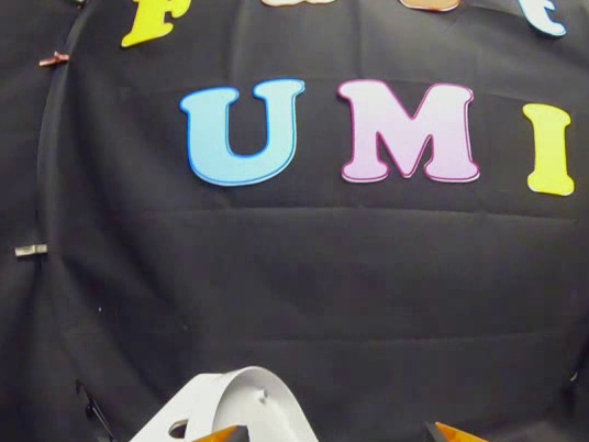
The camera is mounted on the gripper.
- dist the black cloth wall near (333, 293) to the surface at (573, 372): 38.2in.
